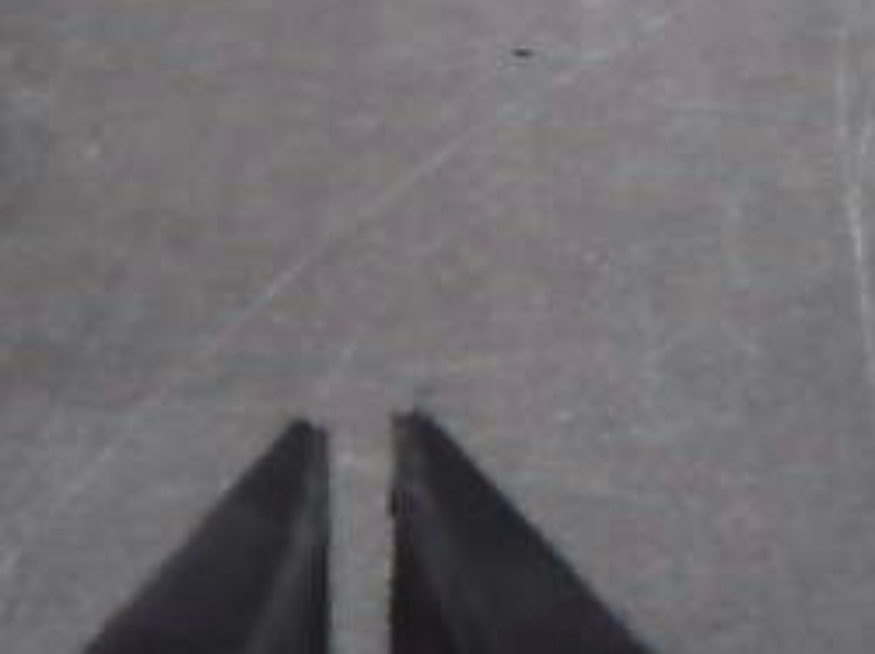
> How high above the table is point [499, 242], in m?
approximately 0.000 m
